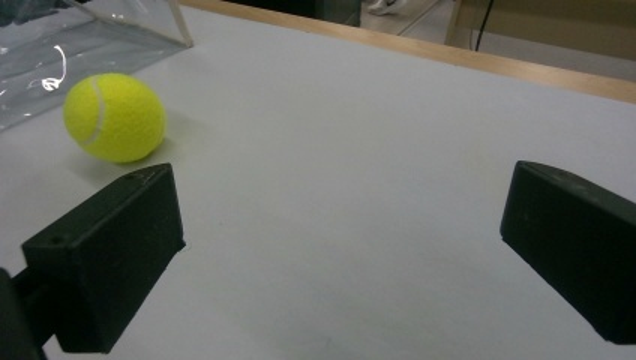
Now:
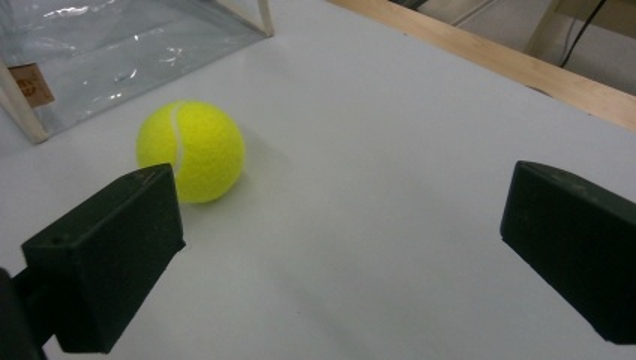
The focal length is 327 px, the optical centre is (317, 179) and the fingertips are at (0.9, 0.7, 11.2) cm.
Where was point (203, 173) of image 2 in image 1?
[124, 124]
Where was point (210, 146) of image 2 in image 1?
[128, 101]
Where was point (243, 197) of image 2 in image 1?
[168, 156]
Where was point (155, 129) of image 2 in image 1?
[78, 92]
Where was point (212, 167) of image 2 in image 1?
[132, 119]
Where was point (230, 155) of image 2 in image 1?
[148, 110]
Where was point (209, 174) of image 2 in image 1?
[130, 125]
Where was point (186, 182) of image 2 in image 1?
[111, 133]
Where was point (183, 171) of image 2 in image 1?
[106, 122]
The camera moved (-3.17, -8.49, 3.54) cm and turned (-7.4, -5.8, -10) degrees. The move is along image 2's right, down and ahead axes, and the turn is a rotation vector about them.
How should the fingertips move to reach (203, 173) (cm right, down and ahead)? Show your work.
In image 1: (124, 124)
Lens distortion: small
Corrected for the turn = (124, 124) rotated by (7.4, 5.8, 10) degrees = (176, 54)
Parallax in y = 54 - 173 = -119 px
Pixels from centre = 54 - 179 = -125 px
Depth = (focal length * move down - pixels from centre * move ahead) / parallax = (327 * (-8.49) - (-125) * 3.54) / (-119) = (-2776.23 - (-442.5)) / (-119) = -2333.73 / (-119) = 19.6 cm
Right of the camera = (x - centre x) * depth / focal length = (203 - 317) * 19.6 / 327 = -6.8 cm
Down from the camera = (y - centre y) * depth / focal length = (173 - 179) * 19.6 / 327 = -0.4 cm
From the fingertips = (right, down, depth) - fingertips = (-6.8, -0.4, 19.6) - (0.9, 0.7, 11.2) = (-7.7, -1.1, 8.4) cm
Would closing now pinch that exact spot? no
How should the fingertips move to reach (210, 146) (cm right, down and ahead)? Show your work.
In image 1: (128, 101)
Lens distortion: small
Corrected for the turn = (128, 101) rotated by (7.4, 5.8, 10) degrees = (182, 31)
Parallax in y = 31 - 146 = -115 px
Pixels from centre = 31 - 179 = -148 px
Depth = (focal length * move down - pixels from centre * move ahead) / parallax = (327 * (-8.49) - (-148) * 3.54) / (-115) = (-2776.23 - (-523.92)) / (-115) = -2252.31 / (-115) = 19.6 cm
Right of the camera = (x - centre x) * depth / focal length = (210 - 317) * 19.6 / 327 = -6.4 cm
Down from the camera = (y - centre y) * depth / focal length = (146 - 179) * 19.6 / 327 = -2.0 cm
From the fingertips = (right, down, depth) - fingertips = (-6.4, -2.0, 19.6) - (0.9, 0.7, 11.2) = (-7.3, -2.7, 8.4) cm
Would closing now pinch that exact spot? no
